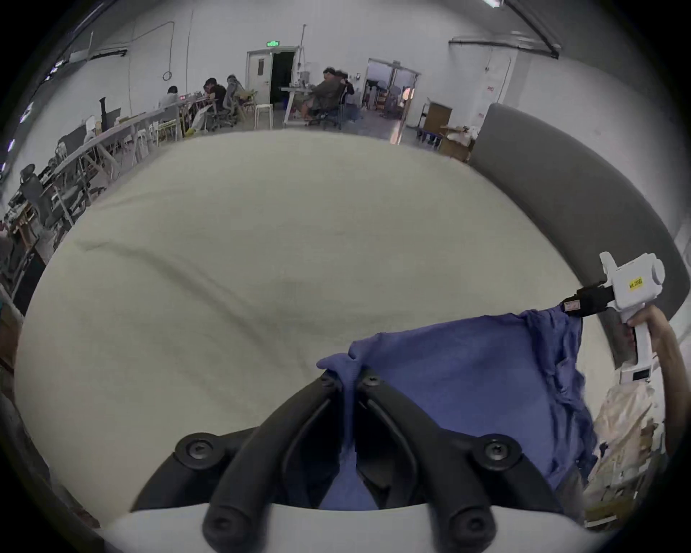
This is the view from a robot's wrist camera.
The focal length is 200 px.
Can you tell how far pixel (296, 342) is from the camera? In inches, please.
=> 8.8 inches
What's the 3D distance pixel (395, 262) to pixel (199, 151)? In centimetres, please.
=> 92.0 centimetres
